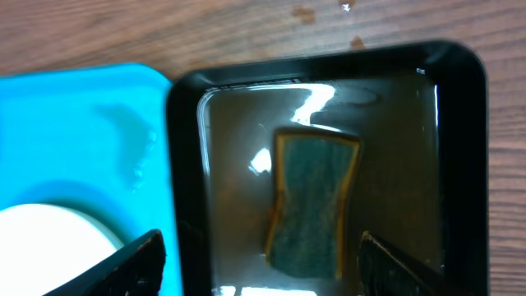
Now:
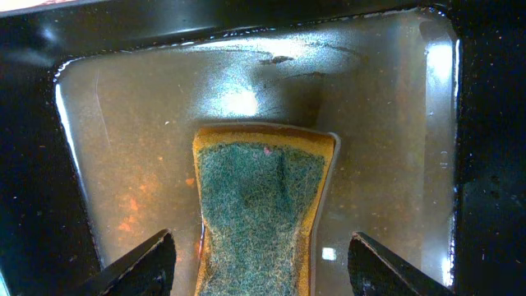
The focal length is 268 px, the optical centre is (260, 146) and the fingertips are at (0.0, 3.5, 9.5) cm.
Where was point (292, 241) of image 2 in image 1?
[334, 199]
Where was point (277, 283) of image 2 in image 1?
[323, 225]
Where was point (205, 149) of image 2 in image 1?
[287, 139]
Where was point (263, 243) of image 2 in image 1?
[317, 196]
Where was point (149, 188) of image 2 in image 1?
[243, 169]
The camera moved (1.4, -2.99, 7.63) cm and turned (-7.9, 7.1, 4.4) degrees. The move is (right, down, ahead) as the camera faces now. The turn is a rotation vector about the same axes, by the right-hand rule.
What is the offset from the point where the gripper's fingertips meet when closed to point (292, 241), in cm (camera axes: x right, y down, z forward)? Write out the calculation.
Same point in image 1: (334, 199)
Lens distortion: small
With the camera's turn undone = (334, 199) rotated by (7.9, -7.1, -4.4) degrees = (301, 156)
Disparity in y = 156 - 241 = -85 px
Pixels from centre = 156 - 146 = 10 px
Depth = (focal length * move down - pixels from centre * move ahead) / disparity = (268 * (-2.99) - 10 * 7.63) / (-85) = (-801.32 - 76.3) / (-85) = -877.62 / (-85) = 10.3 cm
Right of the camera = (x - centre x) * depth / focal length = (292 - 260) * 10.3 / 268 = 1.2 cm
Down from the camera = (y - centre y) * depth / focal length = (241 - 146) * 10.3 / 268 = 3.7 cm
From the fingertips = (right, down, depth) - fingertips = (1.2, 3.7, 10.3) - (0.0, 3.5, 9.5) = (1.2, 0.2, 0.8) cm
Between the fingers? maybe
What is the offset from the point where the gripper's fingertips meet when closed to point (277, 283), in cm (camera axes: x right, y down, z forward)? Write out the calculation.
Same point in image 1: (323, 225)
Lens distortion: small
With the camera's turn undone = (323, 225) rotated by (7.9, -7.1, -4.4) degrees = (292, 181)
Disparity in y = 181 - 283 = -102 px
Pixels from centre = 181 - 146 = 35 px
Depth = (focal length * move down - pixels from centre * move ahead) / disparity = (268 * (-2.99) - 35 * 7.63) / (-102) = (-801.32 - 267.05) / (-102) = -1068.37 / (-102) = 10.5 cm
Right of the camera = (x - centre x) * depth / focal length = (277 - 260) * 10.5 / 268 = 0.7 cm
Down from the camera = (y - centre y) * depth / focal length = (283 - 146) * 10.5 / 268 = 5.4 cm
From the fingertips = (right, down, depth) - fingertips = (0.7, 5.4, 10.5) - (0.0, 3.5, 9.5) = (0.7, 1.9, 1.0) cm
Between the fingers? no
